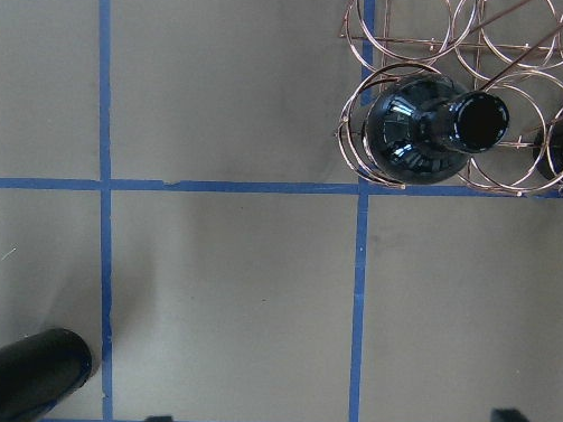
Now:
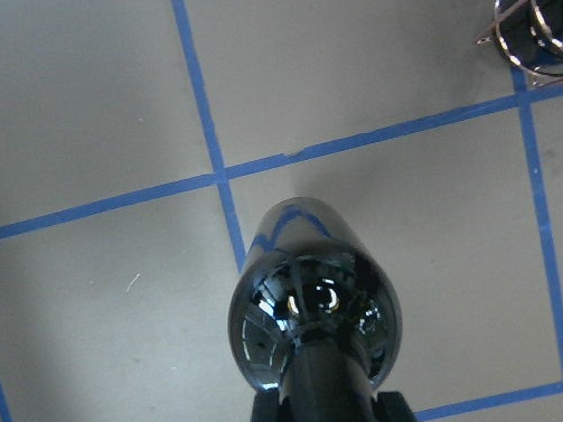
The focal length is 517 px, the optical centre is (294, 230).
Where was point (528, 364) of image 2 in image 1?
[322, 404]
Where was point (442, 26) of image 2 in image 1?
[314, 114]
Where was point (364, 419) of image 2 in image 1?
on the gripper
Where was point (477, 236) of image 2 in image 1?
[303, 289]
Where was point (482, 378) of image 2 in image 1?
[282, 407]
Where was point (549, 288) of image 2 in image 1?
[351, 345]
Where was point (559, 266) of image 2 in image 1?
[363, 330]
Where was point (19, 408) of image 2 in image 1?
out of view
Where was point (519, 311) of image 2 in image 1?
[324, 359]
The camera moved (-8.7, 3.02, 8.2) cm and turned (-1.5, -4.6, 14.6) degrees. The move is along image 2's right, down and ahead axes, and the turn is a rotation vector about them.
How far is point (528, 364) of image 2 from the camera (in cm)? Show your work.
Match in image 1: (322, 404)
Lens distortion: small
Corrected for the turn = (322, 404) rotated by (1.5, 4.6, -14.6) degrees = (405, 373)
Shift in x = 405 - 528 = -123 px
Pixels from centre = 405 - 294 = 111 px
Depth = (focal length * move right - pixels from centre * move ahead) / shift = (517 * (-8.7) - 111 * 8.2) / (-123) = (-4497.9 - 910.2) / (-123) = -5408.1 / (-123) = 44.0 cm
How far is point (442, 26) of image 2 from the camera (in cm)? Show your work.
Match in image 1: (314, 114)
Lens distortion: small
Corrected for the turn = (314, 114) rotated by (1.5, 4.6, -14.6) degrees = (324, 93)
Shift in x = 324 - 442 = -118 px
Pixels from centre = 324 - 294 = 30 px
Depth = (focal length * move right - pixels from centre * move ahead) / shift = (517 * (-8.7) - 30 * 8.2) / (-118) = (-4497.9 - 246) / (-118) = -4743.9 / (-118) = 40.2 cm
